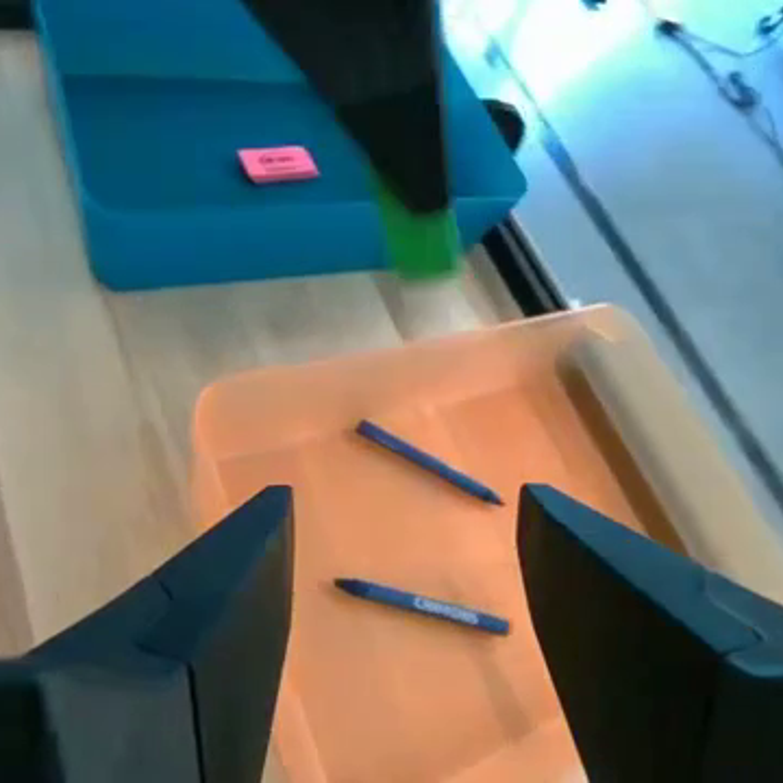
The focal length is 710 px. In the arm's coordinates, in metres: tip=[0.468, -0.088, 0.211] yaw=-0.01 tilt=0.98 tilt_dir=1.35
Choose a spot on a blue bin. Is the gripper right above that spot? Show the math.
Blue bin: pixel (227, 185)
Spot straight below the gripper: (212, 725)
Gap right in the image ≈ -0.026 m (as if seen from straight overhead; perspective puts the point's pixel right of the landing spot)
Gap up in the image ≈ 0.304 m
Image right, in the arm's axes = (cos(yaw), sin(yaw)) = (cos(-0.01), sin(-0.01)) = (1.000, -0.010)
Image up, in the arm's axes = (-sin(yaw), cos(yaw)) = (0.010, 1.000)
Move = gap right * image right + gap up * image up = -0.026 * (1.000, -0.010) + 0.304 * (0.010, 1.000) = (-0.023, 0.304) m
Goal = tip + move = (0.468, -0.088) + (-0.023, 0.304) = (0.445, 0.216) m
Length of the move = sqrt((-0.023)^2 + 0.304^2) = 0.305 m
Lined up (within 0.02 m)? 0.305 >= 0.02, so no
